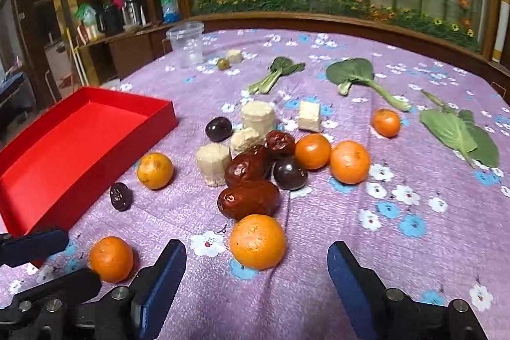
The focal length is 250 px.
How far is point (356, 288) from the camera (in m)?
0.080
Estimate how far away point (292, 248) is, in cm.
16.7
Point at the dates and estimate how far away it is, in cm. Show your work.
Position in the image: (249, 198)
Edge pixels: (216, 204), (280, 195)
Size in the image = √((280 - 216)² + (204 - 195)²) = 65 px
True size ≈ 4.5 cm
Depth = focal length · true size / size in the image = 250 · 4.5 / 65 = 17.3 cm
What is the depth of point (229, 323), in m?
0.130
